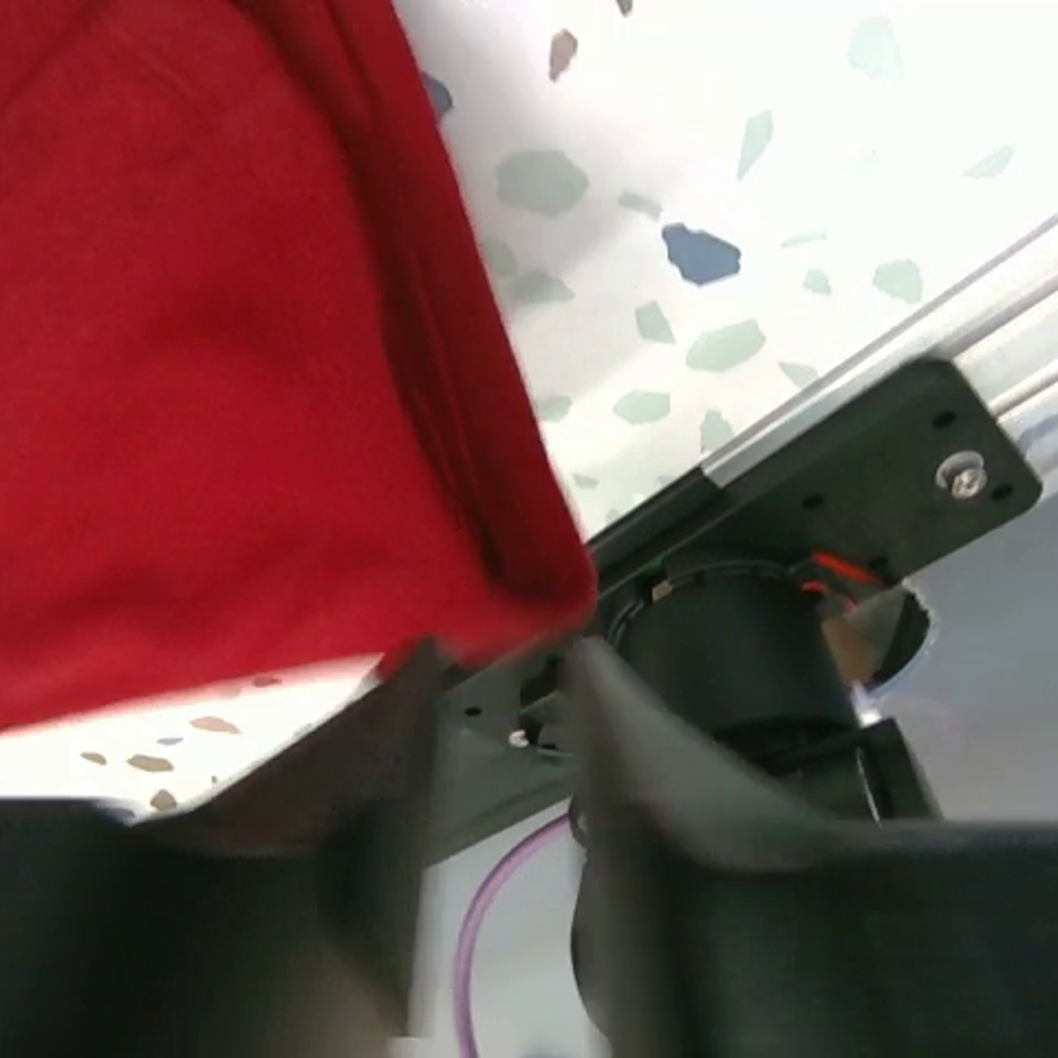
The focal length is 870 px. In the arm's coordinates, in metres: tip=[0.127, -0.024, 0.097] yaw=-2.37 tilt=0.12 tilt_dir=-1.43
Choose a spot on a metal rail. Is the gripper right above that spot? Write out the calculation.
Metal rail: at (1023, 331)
Spot straight below the gripper: (483, 392)
Offset right in the image ~ 0.141 m
Offset up in the image ~ 0.001 m
Image right, in the arm's axes = (cos(yaw), sin(yaw)) = (cos(-2.37), sin(-2.37)) = (-0.717, -0.697)
Image up, in the arm's axes = (-sin(yaw), cos(yaw)) = (0.697, -0.717)
Move = offset right * image right + offset up * image up = 0.141 * (-0.717, -0.697) + 0.001 * (0.697, -0.717) = (-0.100, -0.099) m
Goal = tip + move = (0.127, -0.024) + (-0.100, -0.099) = (0.027, -0.123) m
Distance to move = sqrt((-0.100)**2 + (-0.099)**2) = 0.141 m
Lined up (within 0.02 m)? 0.141 >= 0.02, so no
